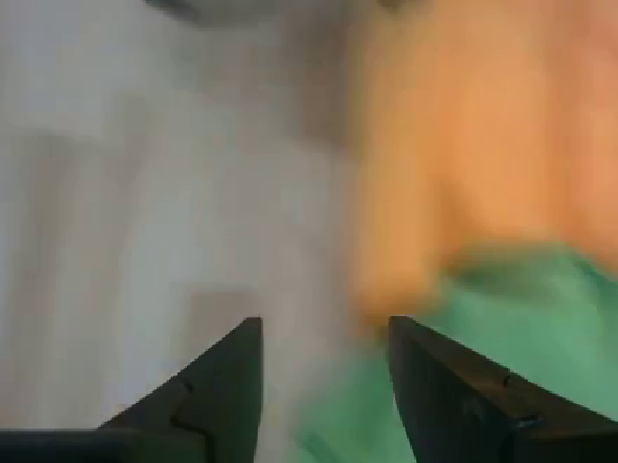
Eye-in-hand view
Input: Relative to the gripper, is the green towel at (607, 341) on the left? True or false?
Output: false
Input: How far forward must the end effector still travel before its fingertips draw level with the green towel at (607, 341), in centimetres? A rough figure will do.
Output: approximately 8cm
